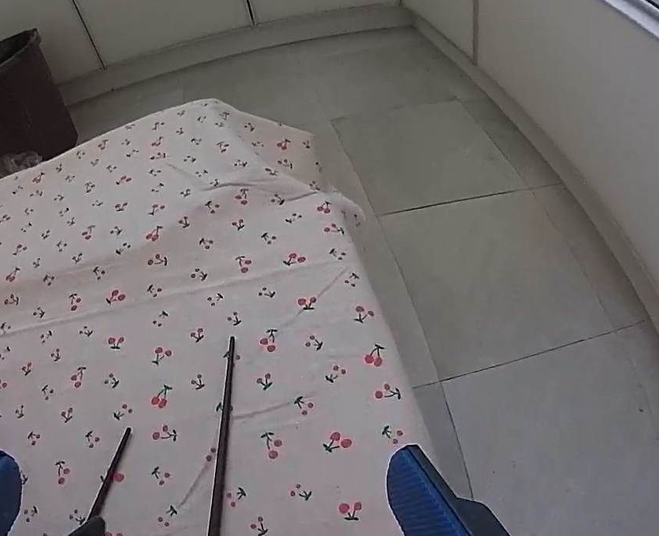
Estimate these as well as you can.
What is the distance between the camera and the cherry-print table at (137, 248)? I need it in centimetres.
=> 38.8 cm
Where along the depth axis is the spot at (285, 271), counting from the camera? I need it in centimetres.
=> 37.3 cm
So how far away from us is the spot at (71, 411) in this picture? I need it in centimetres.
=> 30.2 cm
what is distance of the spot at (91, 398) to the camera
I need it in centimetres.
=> 30.8 cm
